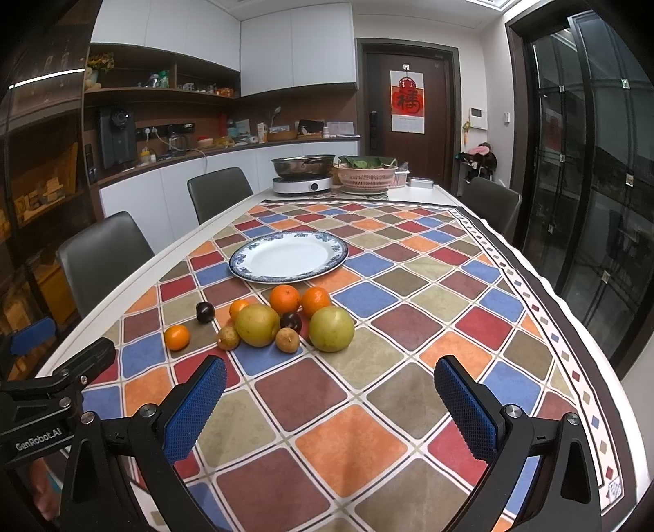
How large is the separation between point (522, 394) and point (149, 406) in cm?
29.8

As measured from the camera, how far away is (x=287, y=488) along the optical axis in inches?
5.46

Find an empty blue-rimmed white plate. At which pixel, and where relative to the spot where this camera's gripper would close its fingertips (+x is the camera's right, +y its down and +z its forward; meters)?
(288,255), offset (-0.080, -0.086, 0.335)

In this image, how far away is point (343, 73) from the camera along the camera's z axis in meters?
1.493

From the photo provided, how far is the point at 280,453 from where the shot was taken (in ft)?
0.543

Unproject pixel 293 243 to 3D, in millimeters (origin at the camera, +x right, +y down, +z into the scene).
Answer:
(-76, -80, 513)

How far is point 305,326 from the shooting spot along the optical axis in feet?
0.987

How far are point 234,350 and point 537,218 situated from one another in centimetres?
202.8

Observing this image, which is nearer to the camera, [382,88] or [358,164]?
[358,164]

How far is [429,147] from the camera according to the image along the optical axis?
2104 mm

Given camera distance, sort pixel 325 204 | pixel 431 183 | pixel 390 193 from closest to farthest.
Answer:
pixel 325 204
pixel 390 193
pixel 431 183

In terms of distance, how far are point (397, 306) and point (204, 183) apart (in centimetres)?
98.9

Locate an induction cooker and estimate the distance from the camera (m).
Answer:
[302,184], 0.882 m

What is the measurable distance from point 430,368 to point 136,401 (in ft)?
1.049

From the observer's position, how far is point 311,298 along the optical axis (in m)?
0.296

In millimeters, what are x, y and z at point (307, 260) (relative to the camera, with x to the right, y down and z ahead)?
(-40, -37, 443)

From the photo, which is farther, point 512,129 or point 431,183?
point 512,129

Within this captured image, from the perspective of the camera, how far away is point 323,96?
1.841 m

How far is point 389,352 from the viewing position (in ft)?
0.850
